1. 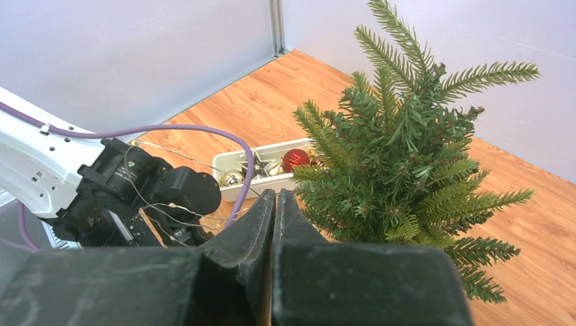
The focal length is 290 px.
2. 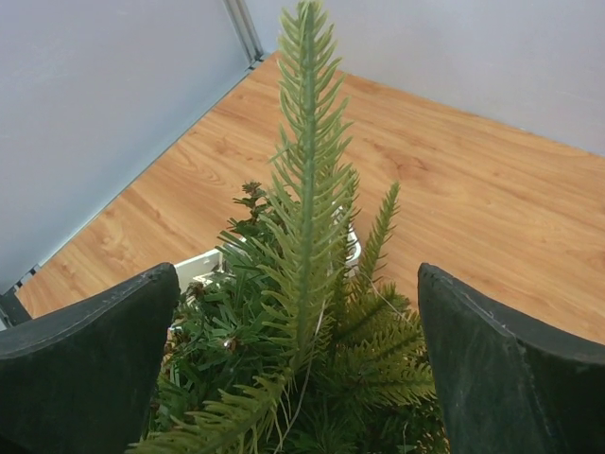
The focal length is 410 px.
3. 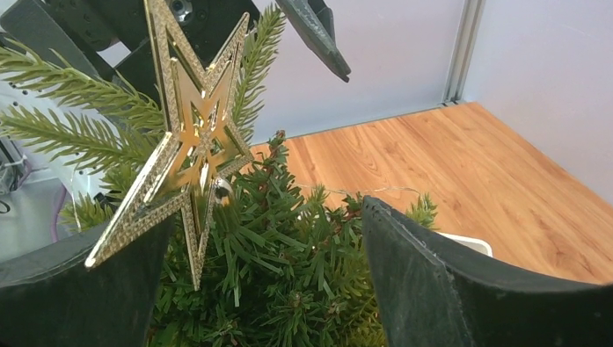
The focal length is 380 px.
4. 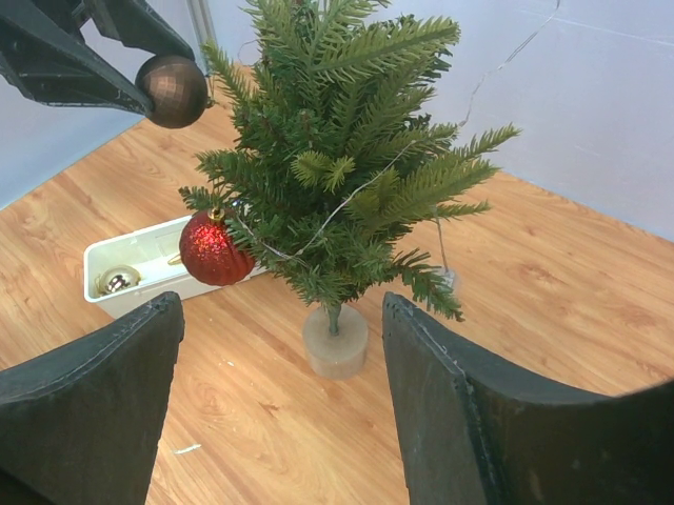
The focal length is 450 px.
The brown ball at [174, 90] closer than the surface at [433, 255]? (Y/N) Y.
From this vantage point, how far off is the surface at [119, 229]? 684 mm.
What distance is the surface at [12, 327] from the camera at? 579 mm.
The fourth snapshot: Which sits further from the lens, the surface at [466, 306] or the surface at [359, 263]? The surface at [466, 306].
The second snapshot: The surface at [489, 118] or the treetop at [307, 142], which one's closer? The treetop at [307, 142].
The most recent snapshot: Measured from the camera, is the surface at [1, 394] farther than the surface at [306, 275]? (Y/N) N.
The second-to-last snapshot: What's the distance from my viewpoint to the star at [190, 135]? 100 mm.
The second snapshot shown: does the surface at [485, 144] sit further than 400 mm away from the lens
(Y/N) Y.
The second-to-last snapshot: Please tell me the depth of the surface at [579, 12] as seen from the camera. 640 mm.
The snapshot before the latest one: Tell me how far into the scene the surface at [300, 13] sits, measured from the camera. 157 mm.
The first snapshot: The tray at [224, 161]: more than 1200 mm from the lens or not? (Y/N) N.
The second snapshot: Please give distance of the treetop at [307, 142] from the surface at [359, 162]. 581 mm.
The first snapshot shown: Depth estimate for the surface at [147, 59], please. 780 mm.
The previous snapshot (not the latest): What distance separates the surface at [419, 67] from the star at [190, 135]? 902 mm.
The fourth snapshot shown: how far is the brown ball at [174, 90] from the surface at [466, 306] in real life 437 mm.
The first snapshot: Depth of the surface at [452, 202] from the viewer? 218 mm.
